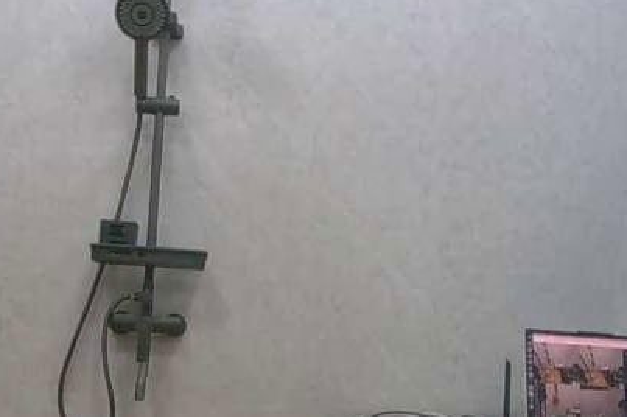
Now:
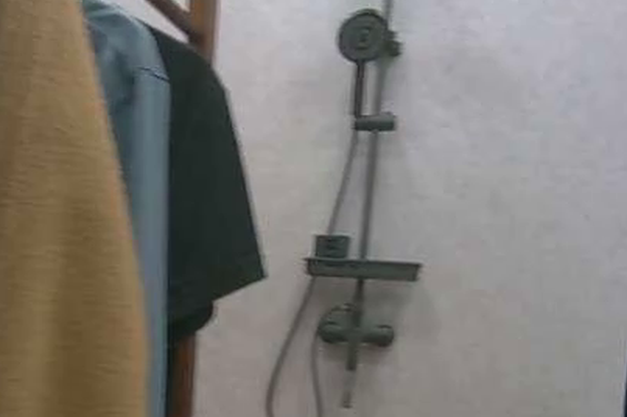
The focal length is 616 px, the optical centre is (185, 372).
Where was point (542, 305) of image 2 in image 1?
[318, 294]
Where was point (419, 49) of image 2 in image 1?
[199, 34]
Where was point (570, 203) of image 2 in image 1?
[339, 197]
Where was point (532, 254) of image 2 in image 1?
[309, 245]
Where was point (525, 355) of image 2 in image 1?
[305, 342]
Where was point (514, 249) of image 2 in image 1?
[292, 240]
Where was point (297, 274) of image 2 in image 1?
[85, 261]
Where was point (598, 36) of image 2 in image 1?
[357, 42]
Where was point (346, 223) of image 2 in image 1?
[133, 208]
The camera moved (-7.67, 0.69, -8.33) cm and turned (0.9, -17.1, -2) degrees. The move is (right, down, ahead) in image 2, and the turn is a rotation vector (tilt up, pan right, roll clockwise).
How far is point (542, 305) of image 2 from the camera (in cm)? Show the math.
Match in image 1: (318, 294)
Lens distortion: small
With the camera's turn undone = (318, 294) rotated by (-0.9, 17.1, 2) degrees = (533, 304)
Disparity in x = 533 - 542 = -9 px, too small to triangulate
Depth by eye ≈ 148.2 cm
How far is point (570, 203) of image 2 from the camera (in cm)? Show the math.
Match in image 1: (339, 197)
Lens distortion: small
With the camera's turn undone = (339, 197) rotated by (-0.9, 17.1, 2) degrees = (563, 194)
Disparity in y = 194 - 203 = -9 px, too small to triangulate
Depth by eye ≈ 144.5 cm
